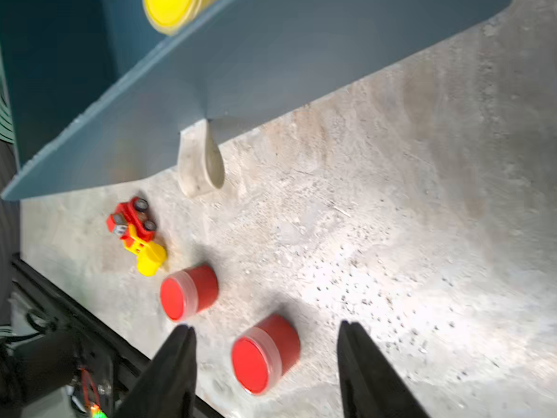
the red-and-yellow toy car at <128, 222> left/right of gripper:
left
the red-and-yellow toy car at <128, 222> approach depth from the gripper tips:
17.5 centimeters
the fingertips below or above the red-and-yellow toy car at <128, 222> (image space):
below
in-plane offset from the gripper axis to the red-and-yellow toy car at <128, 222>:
12.0 centimeters left, 9.0 centimeters down
